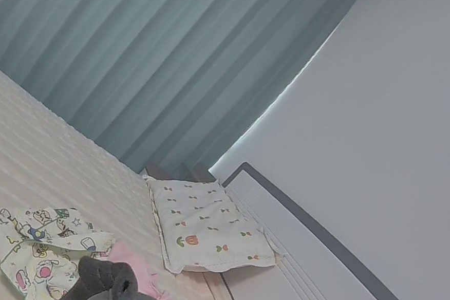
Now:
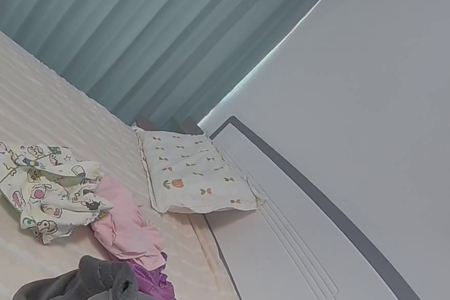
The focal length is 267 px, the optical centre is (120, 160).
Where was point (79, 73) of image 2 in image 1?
[88, 119]
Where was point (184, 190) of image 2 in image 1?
[199, 248]
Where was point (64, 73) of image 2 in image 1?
[73, 120]
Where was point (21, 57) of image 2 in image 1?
[29, 105]
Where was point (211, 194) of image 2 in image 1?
[227, 251]
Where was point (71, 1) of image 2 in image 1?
[80, 47]
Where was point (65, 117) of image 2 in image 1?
[74, 172]
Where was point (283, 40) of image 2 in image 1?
[293, 81]
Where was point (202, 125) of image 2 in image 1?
[213, 171]
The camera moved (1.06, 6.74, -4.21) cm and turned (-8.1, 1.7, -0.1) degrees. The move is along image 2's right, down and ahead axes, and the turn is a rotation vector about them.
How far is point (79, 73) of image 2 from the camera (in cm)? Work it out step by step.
Match in image 1: (88, 119)
Lens distortion: small
With the camera's turn undone = (88, 119) rotated by (8.1, -1.7, 0.1) degrees = (79, 79)
Shift in y = 79 - 73 = 6 px, too small to triangulate
Depth: about 166.8 cm
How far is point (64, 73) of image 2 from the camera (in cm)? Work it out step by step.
Match in image 1: (73, 120)
Lens distortion: small
With the camera's turn undone = (73, 120) rotated by (8.1, -1.7, 0.1) degrees = (63, 80)
Shift in y = 80 - 73 = 7 px, too small to triangulate
Depth: about 166.3 cm
